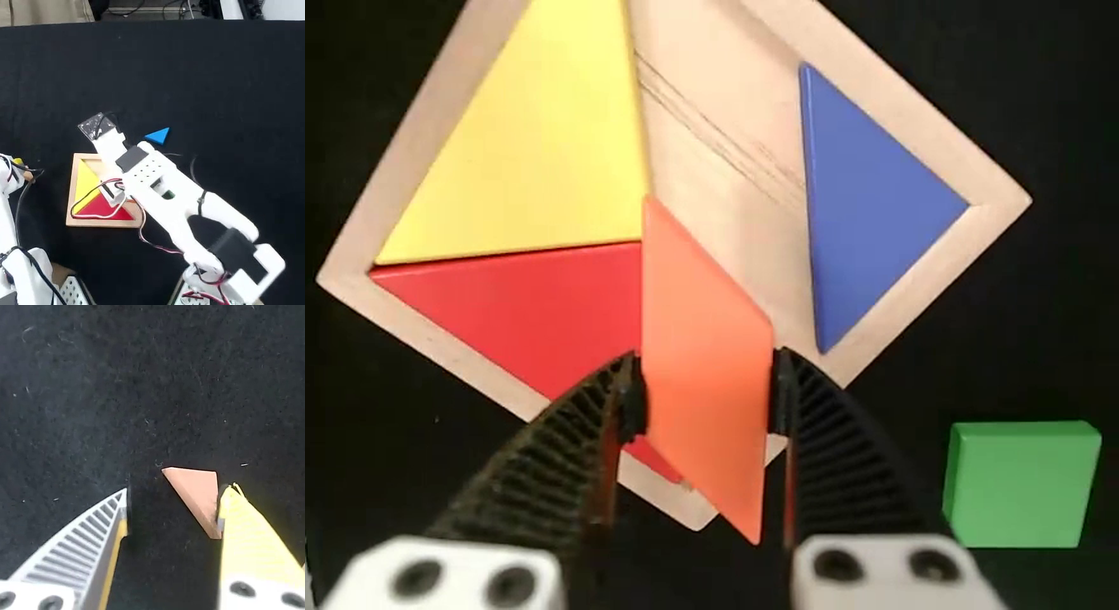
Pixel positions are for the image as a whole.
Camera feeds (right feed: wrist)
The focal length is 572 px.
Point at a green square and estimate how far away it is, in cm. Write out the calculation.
Location: (1017, 482)
Edges: (945, 484), (1091, 484)
Size in the image = 1091 − 945 = 146 px
Physical size ≈ 3.7 cm
Depth = focal length × physical size / size in the image = 572 × 3.7 / 146 = 14.5 cm
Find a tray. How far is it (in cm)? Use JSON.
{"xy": [997, 204], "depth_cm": 12.8}
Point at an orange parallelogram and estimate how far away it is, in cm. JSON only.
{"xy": [700, 319], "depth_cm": 12.3}
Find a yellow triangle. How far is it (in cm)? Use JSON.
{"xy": [533, 152], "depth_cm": 12.5}
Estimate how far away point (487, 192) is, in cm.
12.8
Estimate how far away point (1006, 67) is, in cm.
12.3
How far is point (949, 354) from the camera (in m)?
0.15
